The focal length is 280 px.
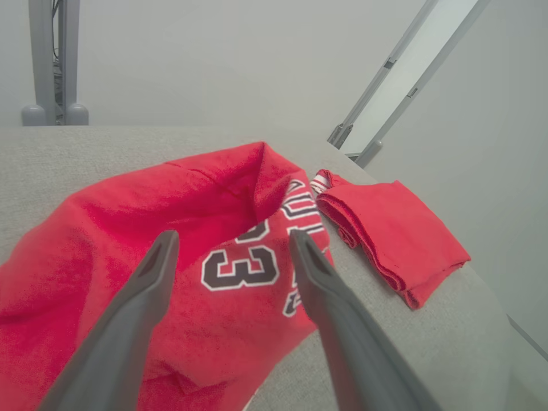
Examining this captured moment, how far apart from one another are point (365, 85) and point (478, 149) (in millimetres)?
411

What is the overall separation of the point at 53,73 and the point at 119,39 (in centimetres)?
13.5

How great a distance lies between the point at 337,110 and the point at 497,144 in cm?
48.4

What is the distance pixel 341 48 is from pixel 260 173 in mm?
833

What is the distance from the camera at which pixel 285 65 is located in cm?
76.2

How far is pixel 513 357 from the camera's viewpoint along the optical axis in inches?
13.25

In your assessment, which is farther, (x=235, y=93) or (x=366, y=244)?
(x=235, y=93)

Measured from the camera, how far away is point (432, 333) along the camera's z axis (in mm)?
299

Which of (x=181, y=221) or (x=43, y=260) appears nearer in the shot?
(x=43, y=260)

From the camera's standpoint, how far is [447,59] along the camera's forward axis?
3.080ft

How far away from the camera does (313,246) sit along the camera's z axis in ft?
0.307

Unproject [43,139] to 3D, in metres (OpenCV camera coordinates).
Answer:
(-0.221, -0.063, 0.243)

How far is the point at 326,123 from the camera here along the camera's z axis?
1.093 meters

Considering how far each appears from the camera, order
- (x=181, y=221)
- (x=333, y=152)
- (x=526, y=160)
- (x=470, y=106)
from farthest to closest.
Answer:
1. (x=470, y=106)
2. (x=526, y=160)
3. (x=333, y=152)
4. (x=181, y=221)

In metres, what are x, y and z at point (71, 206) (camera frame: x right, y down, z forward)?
(-0.095, 0.001, 0.122)

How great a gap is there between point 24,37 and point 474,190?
113.9cm

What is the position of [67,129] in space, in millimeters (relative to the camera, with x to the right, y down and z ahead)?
(-215, -79, 269)

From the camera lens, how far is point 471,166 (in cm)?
90.6

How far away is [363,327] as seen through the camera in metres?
0.066

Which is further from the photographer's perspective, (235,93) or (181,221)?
(235,93)

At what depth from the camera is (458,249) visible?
40.3 cm

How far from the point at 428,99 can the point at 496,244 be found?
1.615 feet

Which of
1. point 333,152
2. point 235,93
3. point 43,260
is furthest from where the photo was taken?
point 235,93
